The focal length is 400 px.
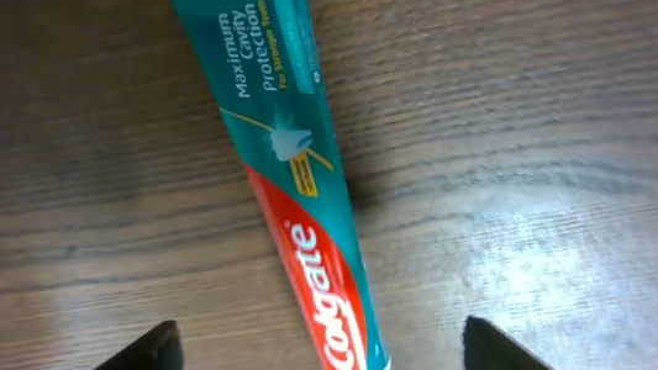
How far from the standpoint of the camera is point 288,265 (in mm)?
113

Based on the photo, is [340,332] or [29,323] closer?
[340,332]

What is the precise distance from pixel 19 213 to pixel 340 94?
11.0 cm

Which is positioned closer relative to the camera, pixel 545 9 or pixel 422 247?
pixel 545 9

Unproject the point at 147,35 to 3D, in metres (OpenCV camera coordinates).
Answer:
(-0.050, -0.041, 0.108)

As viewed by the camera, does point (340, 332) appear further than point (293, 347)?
No

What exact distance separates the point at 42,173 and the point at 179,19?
0.065 metres

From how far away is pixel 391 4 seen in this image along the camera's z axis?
10.6cm

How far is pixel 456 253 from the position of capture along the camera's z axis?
131 millimetres

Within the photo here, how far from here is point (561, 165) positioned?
121mm

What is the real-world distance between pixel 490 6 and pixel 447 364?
119 mm

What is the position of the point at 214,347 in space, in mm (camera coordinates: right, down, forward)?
(-42, 59, 142)

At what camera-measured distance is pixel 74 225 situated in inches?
4.95

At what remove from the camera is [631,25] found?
109mm

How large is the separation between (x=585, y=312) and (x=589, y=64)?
8.3 cm

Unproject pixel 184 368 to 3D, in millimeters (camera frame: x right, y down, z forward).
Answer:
(-54, 69, 145)

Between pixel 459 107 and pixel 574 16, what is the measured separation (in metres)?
0.036

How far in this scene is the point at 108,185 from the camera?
0.121m

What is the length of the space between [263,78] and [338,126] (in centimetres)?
2.8

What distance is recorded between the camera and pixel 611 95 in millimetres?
115

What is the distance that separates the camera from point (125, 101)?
0.371ft
